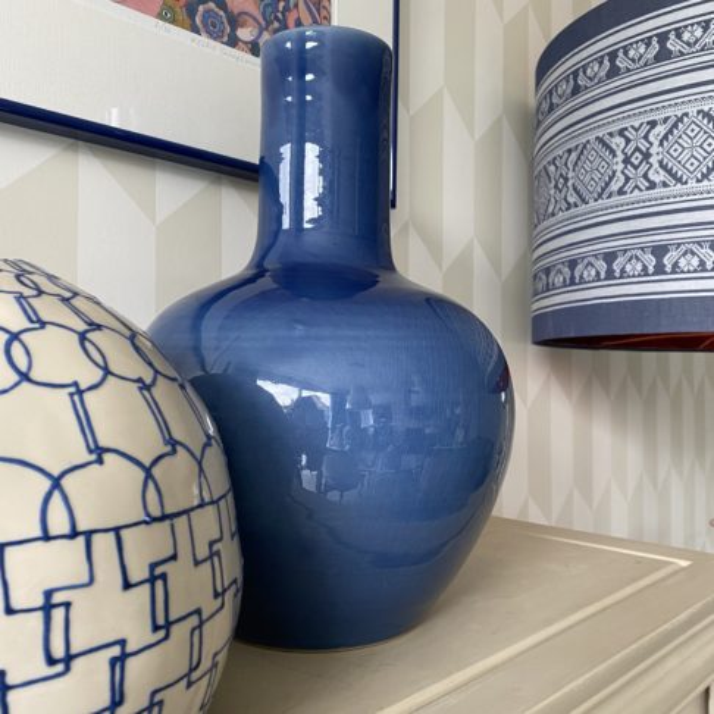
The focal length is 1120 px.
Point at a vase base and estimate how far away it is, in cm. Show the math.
Pixel: (326, 645)
Edge pixels: (235, 639), (420, 623)
Span in pixels = sqrt((420 - 235)^2 + (639 - 623)^2) = 186 px
Real span ≈ 12.2 cm
Distance = focal length * real span / span in pixels = 1120 * 12.2 / 186 = 73.5 cm
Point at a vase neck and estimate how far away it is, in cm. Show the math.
Pixel: (325, 150)
Edge pixels: (322, 262), (328, 27)
Span in pixels = sqrt((328 - 322)^2 + (262 - 27)^2) = 235 px
Real span ≈ 16.2 cm
Distance = focal length * real span / span in pixels = 1120 * 16.2 / 235 = 77.2 cm
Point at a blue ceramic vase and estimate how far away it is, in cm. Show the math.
Pixel: (340, 372)
Edge pixels: (309, 28), (366, 641)
Span in pixels = sqrt((366 - 309)^2 + (641 - 28)^2) = 616 px
Real span ≈ 38.9 cm
Distance = focal length * real span / span in pixels = 1120 * 38.9 / 616 = 70.7 cm
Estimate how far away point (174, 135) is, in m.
0.926
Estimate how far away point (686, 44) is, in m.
1.015
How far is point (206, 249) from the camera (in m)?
0.996
